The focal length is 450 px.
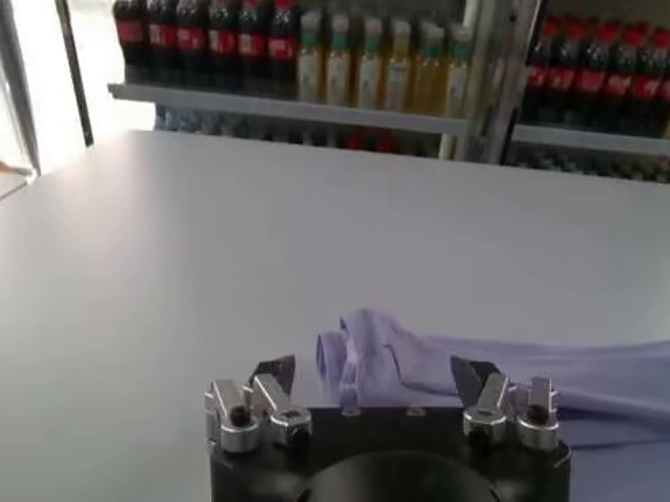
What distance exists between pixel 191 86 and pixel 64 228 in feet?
2.668

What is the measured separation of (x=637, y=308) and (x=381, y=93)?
34.86 inches

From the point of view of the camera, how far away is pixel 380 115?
3.673ft

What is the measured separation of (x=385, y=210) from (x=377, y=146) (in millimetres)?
812

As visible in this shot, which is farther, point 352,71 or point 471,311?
point 352,71

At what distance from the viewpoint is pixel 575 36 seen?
41.84 inches

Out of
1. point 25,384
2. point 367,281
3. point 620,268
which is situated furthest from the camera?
point 620,268

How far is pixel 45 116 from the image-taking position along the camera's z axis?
179.0cm

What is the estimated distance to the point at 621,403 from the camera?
273 millimetres

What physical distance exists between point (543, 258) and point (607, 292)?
0.215 ft

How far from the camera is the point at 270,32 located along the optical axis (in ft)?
3.495

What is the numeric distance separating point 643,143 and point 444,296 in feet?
3.575

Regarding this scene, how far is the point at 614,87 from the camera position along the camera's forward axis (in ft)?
3.601

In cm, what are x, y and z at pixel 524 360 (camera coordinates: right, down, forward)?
(13.1, 7.6, 30.5)

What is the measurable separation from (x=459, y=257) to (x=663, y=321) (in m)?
0.175

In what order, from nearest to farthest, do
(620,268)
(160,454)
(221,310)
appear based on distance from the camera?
1. (160,454)
2. (221,310)
3. (620,268)

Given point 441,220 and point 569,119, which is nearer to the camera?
point 441,220

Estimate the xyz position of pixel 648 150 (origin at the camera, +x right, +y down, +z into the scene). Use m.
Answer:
(0.821, -0.262, 1.151)

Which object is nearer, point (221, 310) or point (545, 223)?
point (221, 310)

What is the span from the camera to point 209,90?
1117mm

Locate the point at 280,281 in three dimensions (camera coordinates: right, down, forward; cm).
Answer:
(-4.4, 2.5, 37.1)

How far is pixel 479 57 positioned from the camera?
107.8cm

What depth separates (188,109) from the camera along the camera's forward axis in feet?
4.519
